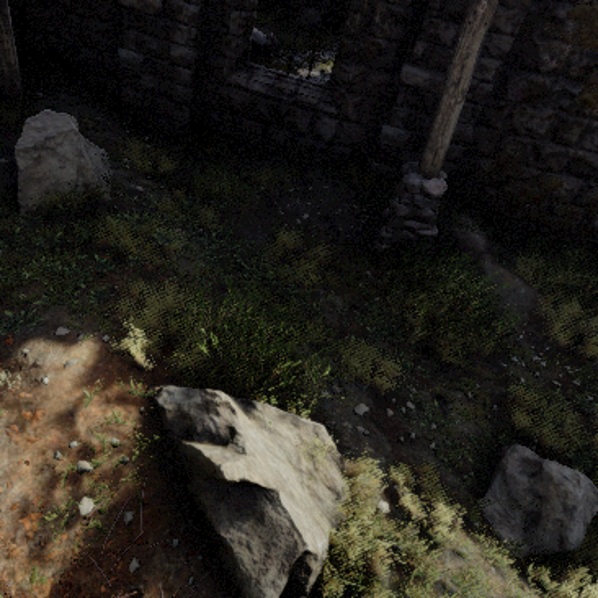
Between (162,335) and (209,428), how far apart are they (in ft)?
4.67

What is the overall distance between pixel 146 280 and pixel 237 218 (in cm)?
259

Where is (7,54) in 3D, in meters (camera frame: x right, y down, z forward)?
(-4.42, -3.70, 7.28)

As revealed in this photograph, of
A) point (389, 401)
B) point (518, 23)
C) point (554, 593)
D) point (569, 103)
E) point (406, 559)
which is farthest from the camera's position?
point (569, 103)

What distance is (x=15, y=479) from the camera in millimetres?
3785

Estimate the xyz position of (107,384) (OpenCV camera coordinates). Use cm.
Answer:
(-172, 76, 451)

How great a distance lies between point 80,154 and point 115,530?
4.61m

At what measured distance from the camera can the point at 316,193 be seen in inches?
351

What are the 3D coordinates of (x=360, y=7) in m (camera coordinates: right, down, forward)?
(0.90, -4.47, 7.94)

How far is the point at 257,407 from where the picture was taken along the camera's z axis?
14.5 ft

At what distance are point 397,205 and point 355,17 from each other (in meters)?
3.11

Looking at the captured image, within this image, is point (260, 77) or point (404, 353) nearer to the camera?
point (404, 353)

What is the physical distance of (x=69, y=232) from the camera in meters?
5.61

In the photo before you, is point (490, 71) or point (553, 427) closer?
point (553, 427)

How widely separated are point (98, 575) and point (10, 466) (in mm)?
1082

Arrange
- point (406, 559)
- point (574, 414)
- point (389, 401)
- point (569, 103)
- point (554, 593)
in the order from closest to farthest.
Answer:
point (406, 559) → point (554, 593) → point (389, 401) → point (574, 414) → point (569, 103)

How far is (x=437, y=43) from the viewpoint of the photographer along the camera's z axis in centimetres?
780

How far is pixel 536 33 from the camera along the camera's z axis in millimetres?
7860

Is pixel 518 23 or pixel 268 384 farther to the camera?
pixel 518 23

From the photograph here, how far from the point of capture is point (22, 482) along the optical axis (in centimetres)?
378

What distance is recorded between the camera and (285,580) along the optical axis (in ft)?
11.5

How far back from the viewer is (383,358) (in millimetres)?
6636

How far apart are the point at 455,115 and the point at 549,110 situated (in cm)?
259
